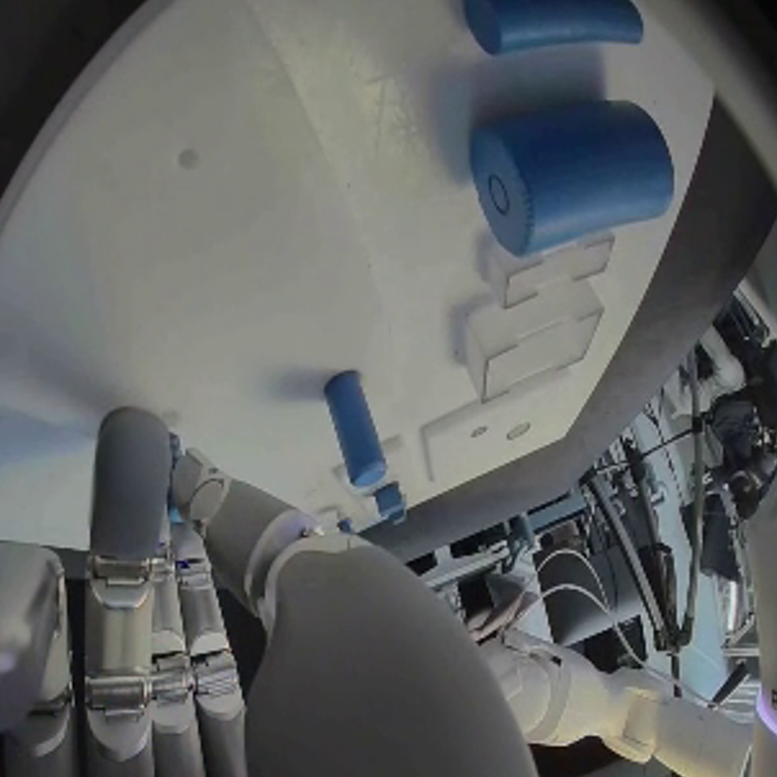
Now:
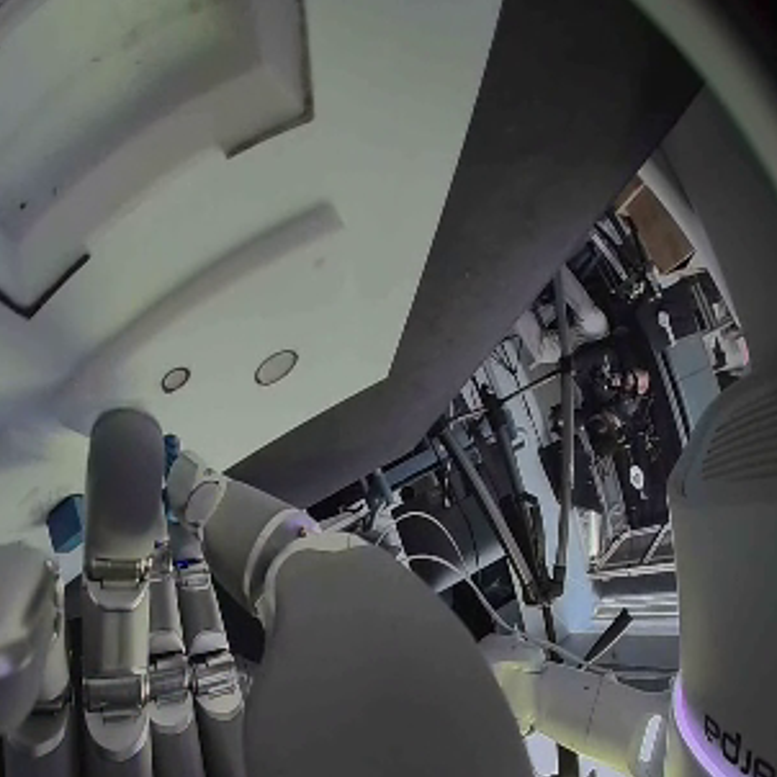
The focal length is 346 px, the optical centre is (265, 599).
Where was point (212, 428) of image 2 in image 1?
[469, 459]
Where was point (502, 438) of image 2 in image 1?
[643, 491]
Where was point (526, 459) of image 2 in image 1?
[666, 514]
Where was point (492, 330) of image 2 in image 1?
[635, 405]
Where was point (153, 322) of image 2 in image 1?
[485, 402]
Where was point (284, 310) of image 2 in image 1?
[531, 402]
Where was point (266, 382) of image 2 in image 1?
[507, 436]
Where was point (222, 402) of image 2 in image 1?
[483, 445]
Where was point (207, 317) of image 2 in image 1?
[504, 404]
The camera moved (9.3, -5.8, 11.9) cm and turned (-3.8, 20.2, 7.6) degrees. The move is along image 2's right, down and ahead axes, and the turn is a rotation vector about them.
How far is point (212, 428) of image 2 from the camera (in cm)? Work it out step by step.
In image 1: (469, 459)
Lens distortion: too large to triangulate
Depth ≈ 18.3 cm
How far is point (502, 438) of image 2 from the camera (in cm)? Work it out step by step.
In image 1: (643, 491)
Lens distortion: too large to triangulate
Depth ≈ 55.9 cm
